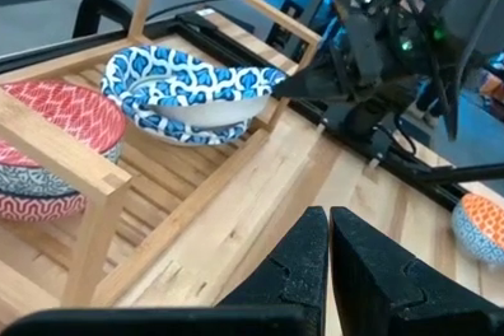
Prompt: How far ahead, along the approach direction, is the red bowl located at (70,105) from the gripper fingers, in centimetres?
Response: approx. 26.5 centimetres

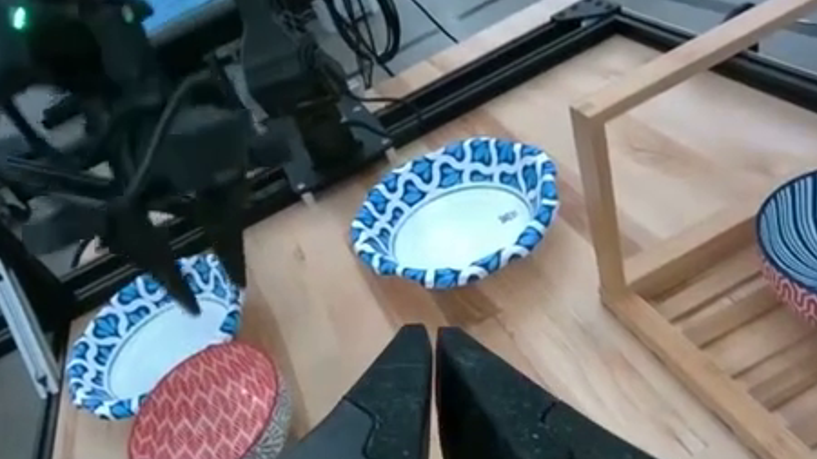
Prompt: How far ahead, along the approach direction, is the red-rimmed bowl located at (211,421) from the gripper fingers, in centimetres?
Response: approx. 25.1 centimetres

